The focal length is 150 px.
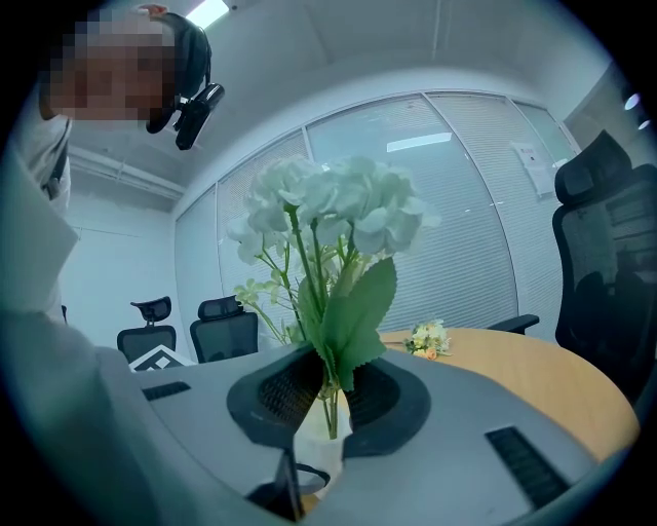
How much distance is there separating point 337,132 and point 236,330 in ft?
5.490

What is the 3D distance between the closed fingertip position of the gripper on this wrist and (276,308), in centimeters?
105.1

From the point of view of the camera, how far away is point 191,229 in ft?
4.814

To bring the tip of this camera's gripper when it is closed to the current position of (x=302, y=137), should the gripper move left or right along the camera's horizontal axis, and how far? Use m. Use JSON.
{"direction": "left", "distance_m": 0.227}

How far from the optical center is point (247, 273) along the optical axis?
3.729ft

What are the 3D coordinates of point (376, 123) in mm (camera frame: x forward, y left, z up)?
(925, -351, 1051)

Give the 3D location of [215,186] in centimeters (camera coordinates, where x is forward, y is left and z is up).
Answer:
(137.8, 126.4, 82.8)

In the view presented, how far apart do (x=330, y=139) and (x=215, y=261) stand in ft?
4.793

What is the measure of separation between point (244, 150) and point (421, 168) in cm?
163.7

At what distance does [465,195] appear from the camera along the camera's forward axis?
0.737m

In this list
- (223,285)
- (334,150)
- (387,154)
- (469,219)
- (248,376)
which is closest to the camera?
(248,376)

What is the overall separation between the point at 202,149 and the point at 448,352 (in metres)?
3.191

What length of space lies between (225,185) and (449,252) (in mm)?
1990

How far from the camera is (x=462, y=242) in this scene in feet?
2.425

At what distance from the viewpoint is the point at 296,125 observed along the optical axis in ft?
3.680

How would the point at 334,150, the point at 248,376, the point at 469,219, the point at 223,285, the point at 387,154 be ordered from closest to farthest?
the point at 248,376 → the point at 469,219 → the point at 387,154 → the point at 334,150 → the point at 223,285

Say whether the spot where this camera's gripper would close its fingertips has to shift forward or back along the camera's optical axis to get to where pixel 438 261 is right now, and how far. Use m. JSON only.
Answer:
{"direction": "forward", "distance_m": 0.672}

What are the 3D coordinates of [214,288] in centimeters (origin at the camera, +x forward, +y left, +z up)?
(125.4, 109.4, -24.9)

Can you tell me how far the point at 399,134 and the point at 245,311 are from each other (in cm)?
174.2

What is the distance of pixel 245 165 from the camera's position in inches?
49.56

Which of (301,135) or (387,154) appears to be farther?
(301,135)

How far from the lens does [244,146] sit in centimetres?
129.4

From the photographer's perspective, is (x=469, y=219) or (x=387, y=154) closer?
(x=469, y=219)

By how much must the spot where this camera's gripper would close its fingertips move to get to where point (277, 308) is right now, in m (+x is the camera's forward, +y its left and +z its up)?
(0.938, 0.365, -0.280)

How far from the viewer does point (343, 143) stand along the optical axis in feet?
3.240

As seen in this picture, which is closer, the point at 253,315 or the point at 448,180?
the point at 448,180

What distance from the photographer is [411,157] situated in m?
0.847
